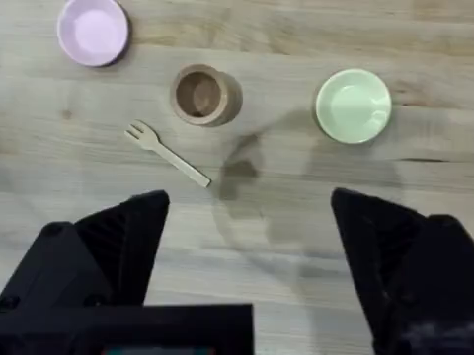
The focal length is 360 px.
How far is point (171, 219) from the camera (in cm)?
42.0
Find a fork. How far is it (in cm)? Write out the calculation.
Location: (140, 132)
Endpoints: (129, 125), (207, 185)
Size in the image = √((207 - 129)² + (185 - 125)²) = 98 px
True size ≈ 11.4 cm
Distance from the camera = focal length · true size / size in the image = 360 · 11.4 / 98 = 41.9 cm
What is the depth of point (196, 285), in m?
0.427
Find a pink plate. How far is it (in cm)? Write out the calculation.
Location: (92, 19)
Endpoints: (58, 33), (127, 33)
Size in the image = 127 - 58 = 69 px
True size ≈ 7.8 cm
Distance from the camera = focal length · true size / size in the image = 360 · 7.8 / 69 = 40.7 cm
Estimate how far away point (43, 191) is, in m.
0.427
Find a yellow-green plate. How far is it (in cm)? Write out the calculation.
Location: (354, 103)
Endpoints: (315, 106), (390, 106)
Size in the image = 390 - 315 = 75 px
True size ≈ 8.0 cm
Distance from the camera = focal length · true size / size in the image = 360 · 8.0 / 75 = 38.4 cm
